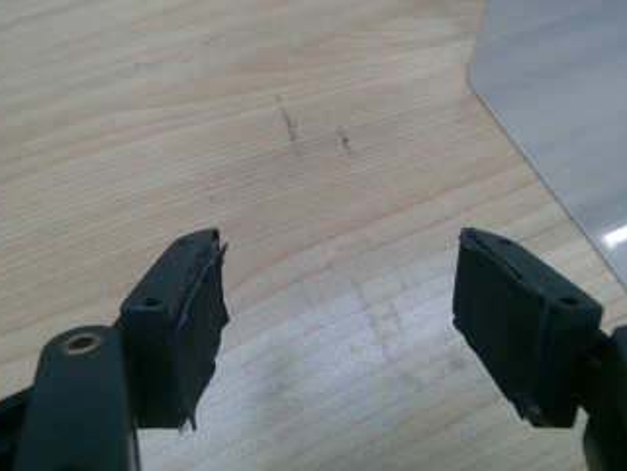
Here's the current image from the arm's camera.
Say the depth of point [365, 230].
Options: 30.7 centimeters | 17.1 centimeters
17.1 centimeters
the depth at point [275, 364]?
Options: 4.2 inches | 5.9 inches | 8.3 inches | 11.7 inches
5.9 inches
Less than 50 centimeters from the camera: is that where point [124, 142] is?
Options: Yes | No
Yes
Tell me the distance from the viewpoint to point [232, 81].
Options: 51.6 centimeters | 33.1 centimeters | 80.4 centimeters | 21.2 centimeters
21.2 centimeters
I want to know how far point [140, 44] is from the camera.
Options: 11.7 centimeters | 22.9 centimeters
22.9 centimeters
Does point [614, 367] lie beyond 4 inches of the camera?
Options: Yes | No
No
